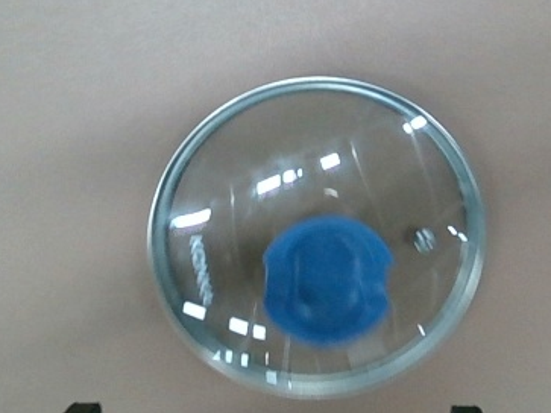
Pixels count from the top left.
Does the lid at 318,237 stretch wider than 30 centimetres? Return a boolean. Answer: false
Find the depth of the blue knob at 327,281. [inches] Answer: 10 inches
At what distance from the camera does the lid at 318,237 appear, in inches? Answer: 10 inches
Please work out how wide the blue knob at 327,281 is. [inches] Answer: 2 inches
